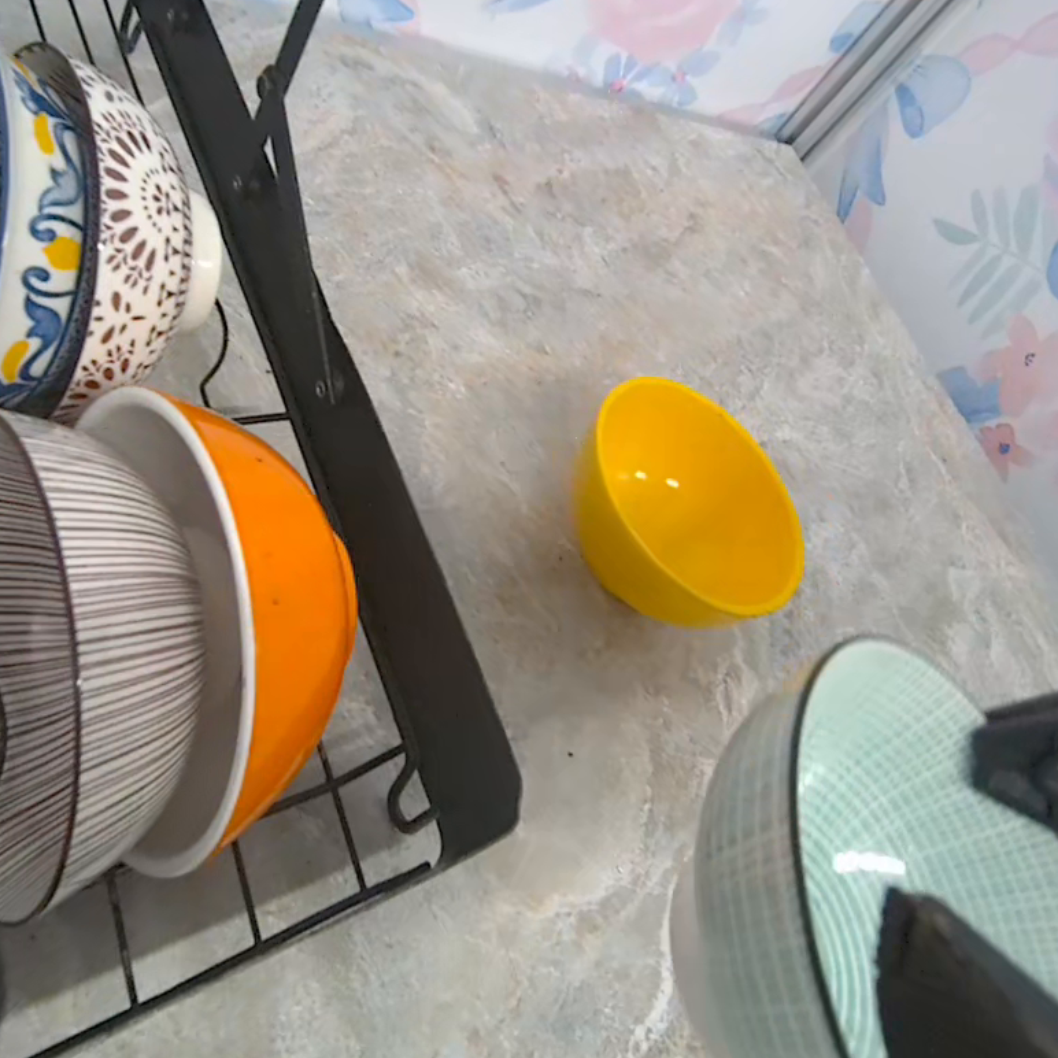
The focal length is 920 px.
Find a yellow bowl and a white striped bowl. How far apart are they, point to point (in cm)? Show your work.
Yellow bowl: at (688, 529), depth ≈ 43.0 cm
White striped bowl: at (76, 650), depth ≈ 17.8 cm
Gap in the image plane ≈ 18.5 cm
Depth gap = 43.0 - 17.8 = 25.2 cm
Distance = sqrt(gap in the image plane^2 + depth gap^2) = sqrt(18.5^2 + 25.2^2) = 31.3 cm
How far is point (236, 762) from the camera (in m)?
0.20
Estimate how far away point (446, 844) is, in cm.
28.5
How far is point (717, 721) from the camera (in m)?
0.40
